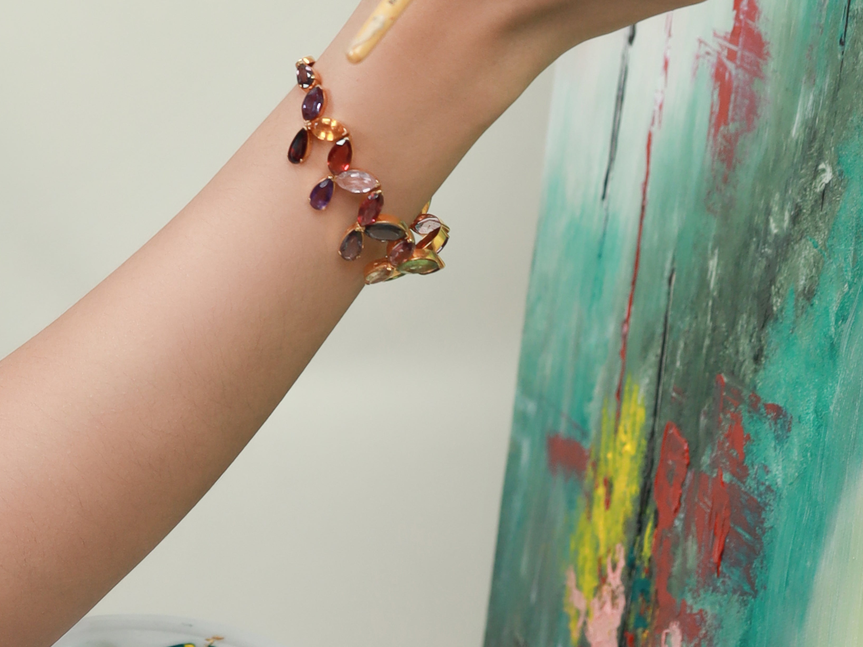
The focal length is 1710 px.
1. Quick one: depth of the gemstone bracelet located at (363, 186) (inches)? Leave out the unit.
18.7
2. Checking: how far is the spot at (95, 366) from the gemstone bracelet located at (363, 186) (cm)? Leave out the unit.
8.8
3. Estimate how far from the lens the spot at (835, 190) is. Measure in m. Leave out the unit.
0.534
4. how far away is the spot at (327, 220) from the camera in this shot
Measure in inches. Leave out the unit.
18.8
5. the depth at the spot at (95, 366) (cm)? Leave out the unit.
45.9
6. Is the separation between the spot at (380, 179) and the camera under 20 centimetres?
nope
